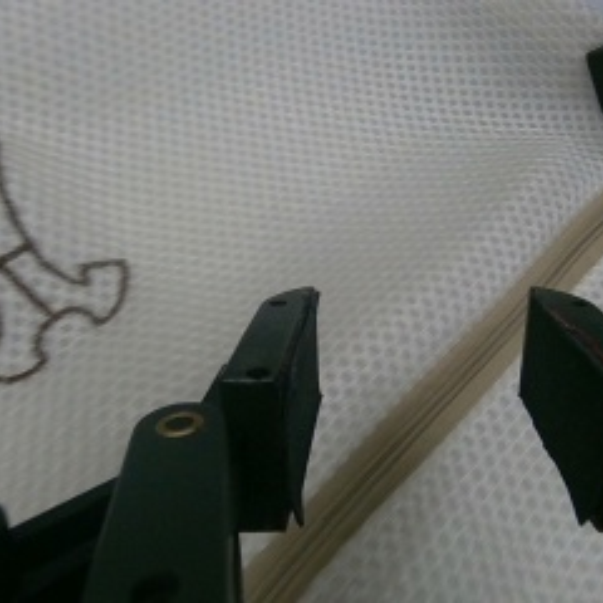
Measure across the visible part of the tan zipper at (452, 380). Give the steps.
Real size ≈ 1.5 cm
Endpoints: (436, 365), (476, 403)
Size in the image = sqrt((476 - 436)^2 + (403 - 365)^2) = 55 px
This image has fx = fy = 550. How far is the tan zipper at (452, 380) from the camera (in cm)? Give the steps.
Distance = focal length * real size / size in the image = 550 * 1.5 / 55 = 15.0 cm
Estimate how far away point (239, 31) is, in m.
0.198
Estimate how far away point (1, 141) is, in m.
0.164
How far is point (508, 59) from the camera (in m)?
0.205
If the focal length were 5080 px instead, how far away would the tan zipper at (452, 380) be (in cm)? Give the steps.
Distance = focal length * real size / size in the image = 5080 * 1.5 / 55 = 138.5 cm
